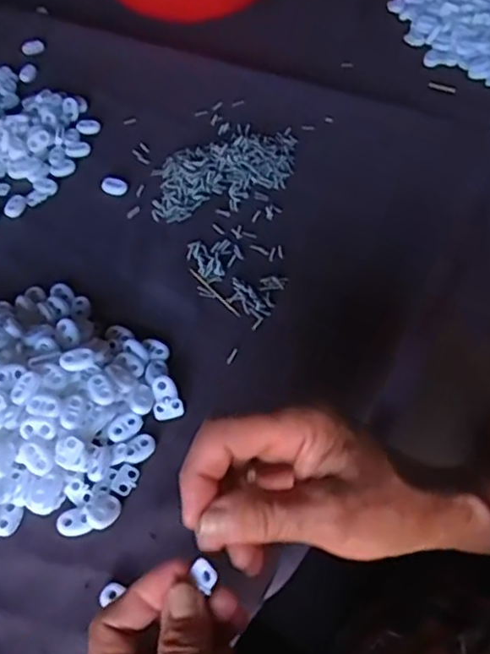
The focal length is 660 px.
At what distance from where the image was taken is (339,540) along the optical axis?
27.0cm

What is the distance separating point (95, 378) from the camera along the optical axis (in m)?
0.418

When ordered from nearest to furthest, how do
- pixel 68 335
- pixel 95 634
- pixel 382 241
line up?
pixel 95 634, pixel 68 335, pixel 382 241

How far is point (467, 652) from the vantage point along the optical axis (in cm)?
29.9

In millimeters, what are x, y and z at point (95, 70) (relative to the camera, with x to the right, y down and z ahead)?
(-151, -258, 670)

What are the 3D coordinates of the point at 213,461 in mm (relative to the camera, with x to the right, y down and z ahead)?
(-13, 56, 276)

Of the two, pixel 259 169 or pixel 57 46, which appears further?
pixel 57 46

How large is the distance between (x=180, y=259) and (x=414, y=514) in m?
0.289

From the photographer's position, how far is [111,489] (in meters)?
0.393

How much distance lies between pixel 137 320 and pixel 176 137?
210mm

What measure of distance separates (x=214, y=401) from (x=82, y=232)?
0.638 feet

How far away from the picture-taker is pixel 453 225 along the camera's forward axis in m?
0.603

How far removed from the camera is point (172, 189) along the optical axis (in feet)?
1.803

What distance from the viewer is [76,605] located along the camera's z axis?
0.357 m

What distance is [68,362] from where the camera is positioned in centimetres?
41.6

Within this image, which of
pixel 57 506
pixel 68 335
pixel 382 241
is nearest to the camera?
pixel 57 506

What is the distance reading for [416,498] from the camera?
0.281 meters

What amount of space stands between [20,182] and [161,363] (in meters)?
0.241

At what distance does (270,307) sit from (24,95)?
369 millimetres

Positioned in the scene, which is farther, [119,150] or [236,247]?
[119,150]

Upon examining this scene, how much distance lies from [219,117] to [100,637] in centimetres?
46.8

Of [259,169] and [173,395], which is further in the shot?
[259,169]

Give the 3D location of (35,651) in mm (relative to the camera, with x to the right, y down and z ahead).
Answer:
(-110, 171, 344)
